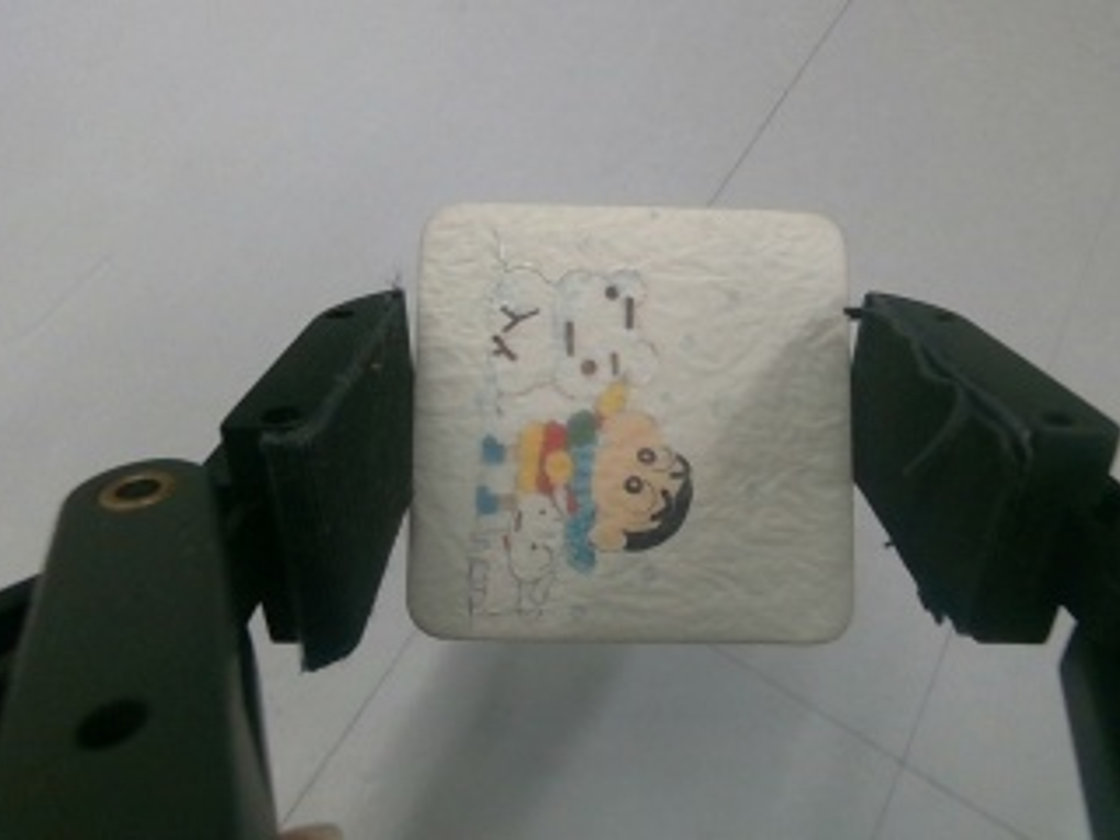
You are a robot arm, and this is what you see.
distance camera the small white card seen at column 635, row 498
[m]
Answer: 0.089 m.
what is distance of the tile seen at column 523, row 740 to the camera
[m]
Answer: 0.138 m.
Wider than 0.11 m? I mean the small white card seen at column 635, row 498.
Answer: No.
